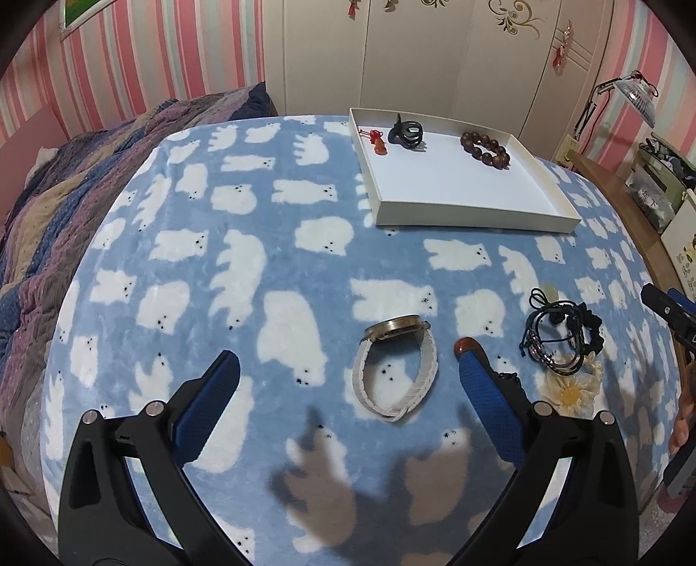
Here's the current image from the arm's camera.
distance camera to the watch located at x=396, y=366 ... 19.8 cm
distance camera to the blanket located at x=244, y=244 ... 24.7 cm
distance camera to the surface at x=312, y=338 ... 20.5 cm
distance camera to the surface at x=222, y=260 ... 23.5 cm
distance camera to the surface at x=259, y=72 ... 121.2 cm
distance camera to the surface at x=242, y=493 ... 13.4 cm
